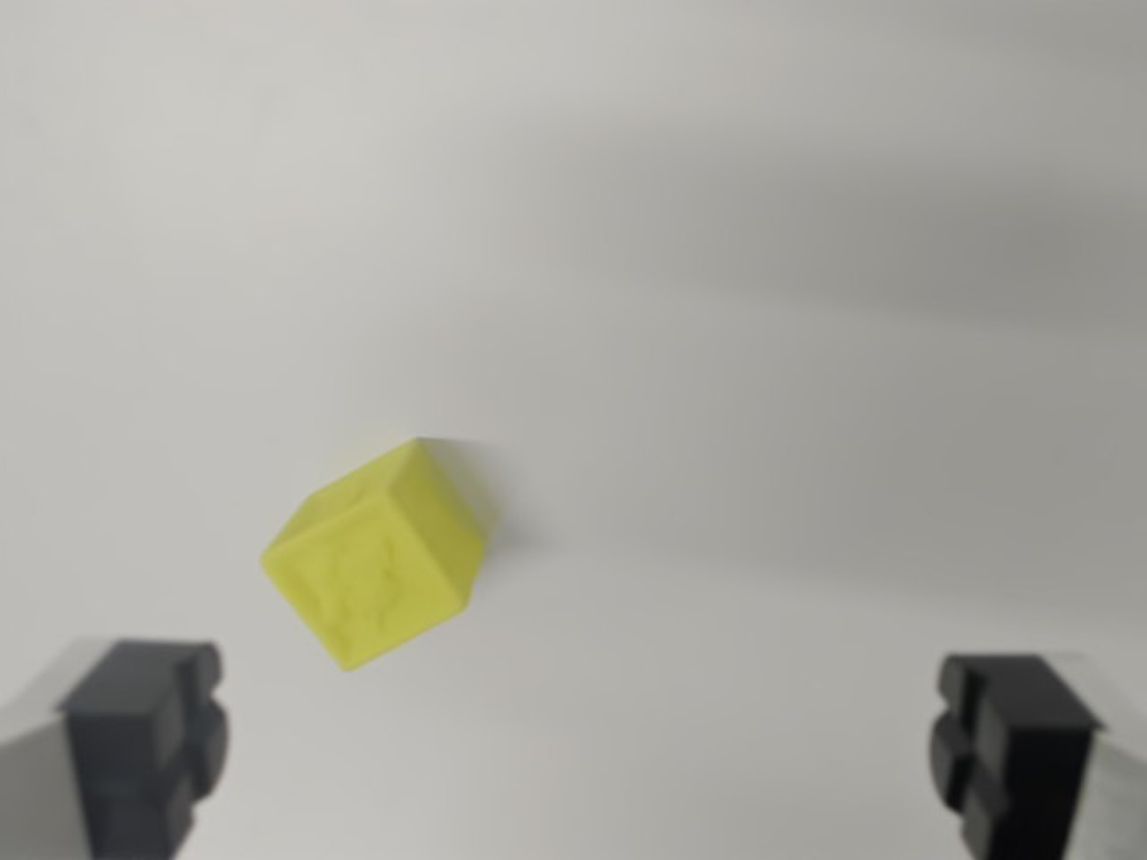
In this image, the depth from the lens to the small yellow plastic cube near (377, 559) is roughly thirty-two centimetres.
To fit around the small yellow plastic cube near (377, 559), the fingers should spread seven centimetres.
